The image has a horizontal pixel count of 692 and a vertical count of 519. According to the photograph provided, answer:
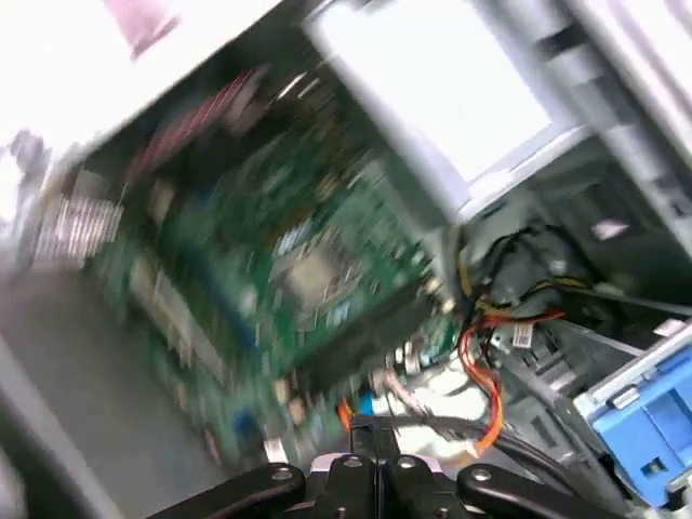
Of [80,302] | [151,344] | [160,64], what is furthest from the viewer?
[151,344]

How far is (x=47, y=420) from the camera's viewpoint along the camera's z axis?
0.730 feet

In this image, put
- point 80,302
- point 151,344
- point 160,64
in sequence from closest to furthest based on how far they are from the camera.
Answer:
1. point 160,64
2. point 80,302
3. point 151,344

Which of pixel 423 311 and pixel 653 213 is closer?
pixel 653 213

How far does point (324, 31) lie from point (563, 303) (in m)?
0.262

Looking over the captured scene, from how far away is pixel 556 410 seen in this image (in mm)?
262

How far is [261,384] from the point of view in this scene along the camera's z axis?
36.6cm

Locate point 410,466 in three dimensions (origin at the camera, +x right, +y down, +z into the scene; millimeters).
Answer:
(17, 54, 115)

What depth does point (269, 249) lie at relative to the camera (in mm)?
362

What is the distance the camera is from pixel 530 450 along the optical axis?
27.0cm

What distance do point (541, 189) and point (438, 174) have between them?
0.179 meters

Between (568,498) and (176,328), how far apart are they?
12.96 inches

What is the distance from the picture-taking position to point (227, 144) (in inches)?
10.97

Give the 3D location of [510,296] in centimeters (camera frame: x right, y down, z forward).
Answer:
(14.0, 2.7, 36.4)

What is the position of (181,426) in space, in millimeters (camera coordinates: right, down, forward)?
(-137, 134, 352)

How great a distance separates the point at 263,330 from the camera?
1.196 feet

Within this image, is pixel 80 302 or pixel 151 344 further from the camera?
pixel 151 344

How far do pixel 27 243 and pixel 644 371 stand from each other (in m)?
0.368

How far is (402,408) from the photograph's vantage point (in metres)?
0.348

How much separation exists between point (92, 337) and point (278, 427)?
165 millimetres

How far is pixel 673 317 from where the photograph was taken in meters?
0.232

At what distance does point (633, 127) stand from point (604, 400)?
134 mm
